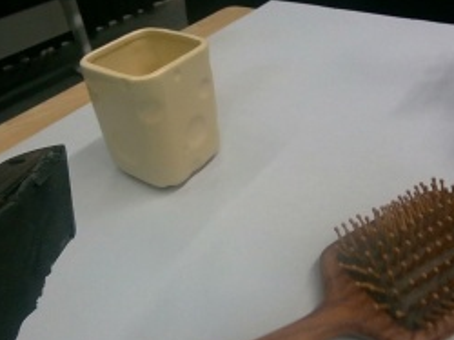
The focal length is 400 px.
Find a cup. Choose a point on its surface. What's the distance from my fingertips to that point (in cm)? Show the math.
Where the fingertips would meet: pixel (262, 173), depth ≈ 11.4 cm
Cup: pixel (162, 80), depth ≈ 28.2 cm
Ahead = object depth - fingertip depth = 28.2 - 11.4 = 16.8 cm
Right of the fingertips ≈ -5.7 cm
Down from the fingertips ≈ -5.5 cm
Total distance = sqrt(ahead^2 + right^2 + down^2) = sqrt(16.8^2 + (-5.7)^2 + (-5.5)^2) = 18.6 cm
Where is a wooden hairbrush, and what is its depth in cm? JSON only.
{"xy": [409, 288], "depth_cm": 22.2}
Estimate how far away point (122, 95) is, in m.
0.291
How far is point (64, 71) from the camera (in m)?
2.028
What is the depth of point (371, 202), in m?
0.313
